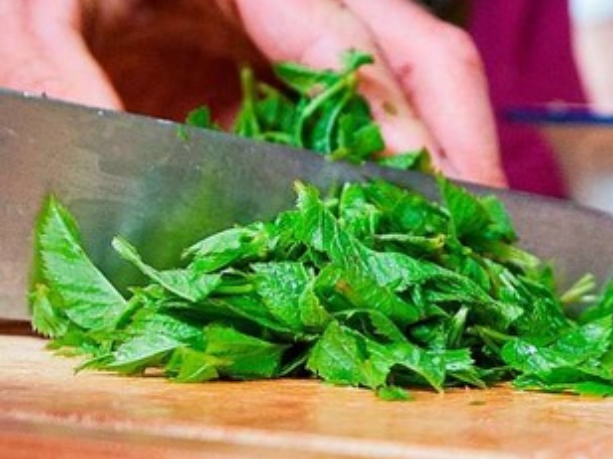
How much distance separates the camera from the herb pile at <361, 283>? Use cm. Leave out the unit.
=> 52.3
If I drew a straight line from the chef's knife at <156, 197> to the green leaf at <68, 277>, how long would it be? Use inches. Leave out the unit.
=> 1.1
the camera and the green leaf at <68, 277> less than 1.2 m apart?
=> yes
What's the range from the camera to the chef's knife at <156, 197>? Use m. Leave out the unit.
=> 0.564
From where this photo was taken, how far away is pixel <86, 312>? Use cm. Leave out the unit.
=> 55.0
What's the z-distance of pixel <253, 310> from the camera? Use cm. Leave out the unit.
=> 52.3
